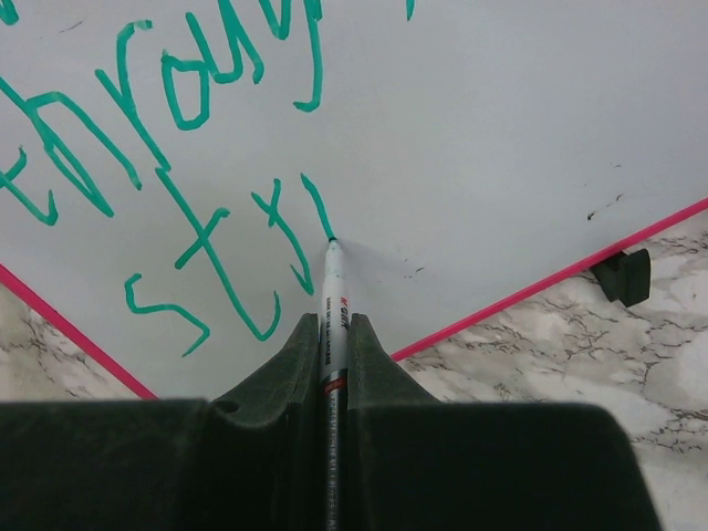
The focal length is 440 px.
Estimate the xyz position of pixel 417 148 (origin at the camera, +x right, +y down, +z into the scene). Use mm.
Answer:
(25, -49, 178)

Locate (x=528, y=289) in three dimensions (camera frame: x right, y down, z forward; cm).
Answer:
(9.0, 1.1, 22.8)

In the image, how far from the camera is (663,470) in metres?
0.229

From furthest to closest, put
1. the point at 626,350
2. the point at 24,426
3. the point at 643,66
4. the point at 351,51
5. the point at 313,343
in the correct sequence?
the point at 626,350 > the point at 643,66 > the point at 351,51 > the point at 313,343 > the point at 24,426

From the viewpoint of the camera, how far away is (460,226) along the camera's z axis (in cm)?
20.0

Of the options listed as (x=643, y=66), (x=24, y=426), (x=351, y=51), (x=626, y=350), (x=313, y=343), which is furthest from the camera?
(x=626, y=350)

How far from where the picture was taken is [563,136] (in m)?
0.186

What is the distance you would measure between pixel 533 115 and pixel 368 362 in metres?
0.134

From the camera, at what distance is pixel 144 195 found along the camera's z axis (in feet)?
0.548

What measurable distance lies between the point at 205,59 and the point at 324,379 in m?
0.116

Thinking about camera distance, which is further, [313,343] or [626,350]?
[626,350]

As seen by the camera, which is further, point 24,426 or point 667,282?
point 667,282

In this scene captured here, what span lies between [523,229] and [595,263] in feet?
0.171

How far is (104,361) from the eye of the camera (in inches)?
7.94

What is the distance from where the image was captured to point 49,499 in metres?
0.032

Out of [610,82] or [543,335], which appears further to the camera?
[543,335]

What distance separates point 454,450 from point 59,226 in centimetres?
18.4

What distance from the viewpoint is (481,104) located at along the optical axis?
0.173m

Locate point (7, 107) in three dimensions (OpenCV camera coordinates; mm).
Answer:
(-118, -54, 144)

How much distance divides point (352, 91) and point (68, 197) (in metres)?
0.114

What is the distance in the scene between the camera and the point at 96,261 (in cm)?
17.7

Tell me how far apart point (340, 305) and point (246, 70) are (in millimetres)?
89

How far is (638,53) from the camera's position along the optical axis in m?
0.173
